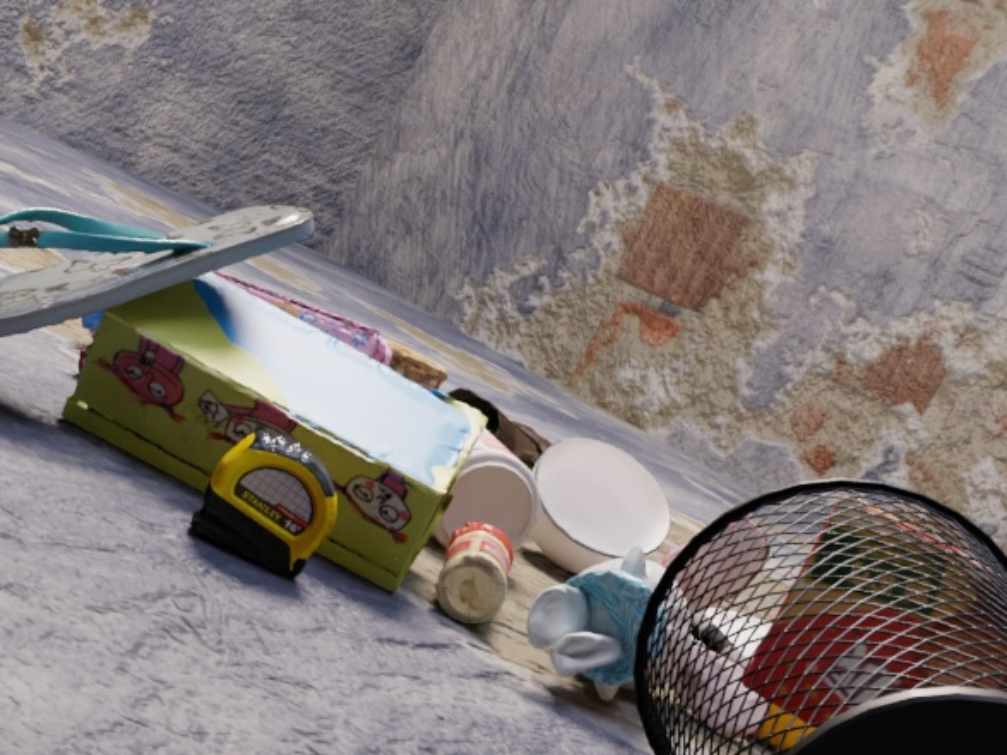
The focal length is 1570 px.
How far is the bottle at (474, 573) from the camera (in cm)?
93.2
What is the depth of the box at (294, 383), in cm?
92.0
